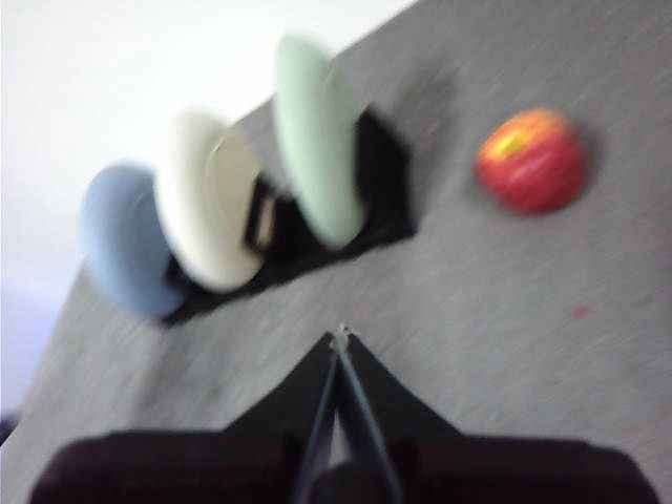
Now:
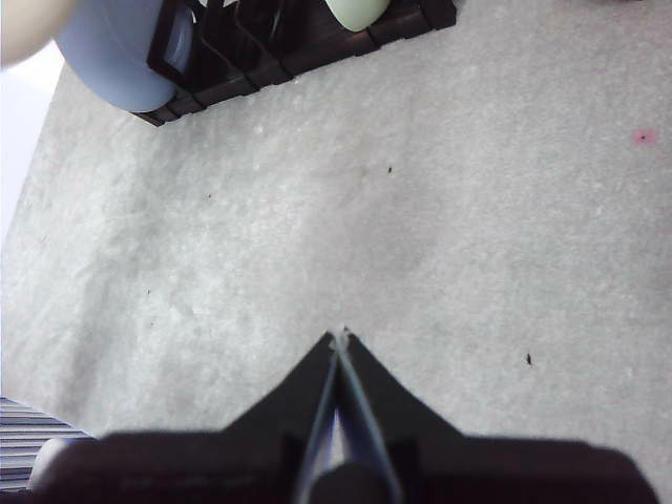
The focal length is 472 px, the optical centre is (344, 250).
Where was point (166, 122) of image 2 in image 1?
[176, 322]
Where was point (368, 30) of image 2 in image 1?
[351, 243]
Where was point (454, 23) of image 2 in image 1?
[418, 234]
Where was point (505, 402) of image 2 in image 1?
out of view
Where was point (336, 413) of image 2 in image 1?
on the gripper
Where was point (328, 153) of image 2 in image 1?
hidden
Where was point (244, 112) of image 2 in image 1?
[249, 311]
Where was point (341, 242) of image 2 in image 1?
hidden
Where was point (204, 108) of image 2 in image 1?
[212, 309]
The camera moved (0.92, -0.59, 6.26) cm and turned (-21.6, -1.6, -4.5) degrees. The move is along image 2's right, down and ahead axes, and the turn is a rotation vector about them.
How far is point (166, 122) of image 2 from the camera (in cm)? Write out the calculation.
Same point in image 1: (176, 322)
Lens distortion: small
With the camera's turn undone = (176, 322) rotated by (21.6, 1.6, 4.5) degrees = (190, 129)
Shift in x = 190 - 166 = 24 px
Pixels from centre = 190 - 344 = -154 px
Depth = (focal length * move right - pixels from centre * move ahead) / shift = (472 * 0.92 - (-154) * 6.26) / 24 = (434.24 - (-964.04)) / 24 = 1398.28 / 24 = 58.3 cm
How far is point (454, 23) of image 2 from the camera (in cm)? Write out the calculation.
Same point in image 1: (418, 234)
Lens distortion: small
With the camera's turn undone = (418, 234) rotated by (21.6, 1.6, 4.5) degrees = (447, 51)
Shift in y = 51 - 23 = 28 px
Pixels from centre = 51 - 250 = -199 px
Depth = (focal length * move down - pixels from centre * move ahead) / shift = (472 * (-0.59) - (-199) * 6.26) / 28 = (-278.48 - (-1245.74)) / 28 = 967.26 / 28 = 34.5 cm
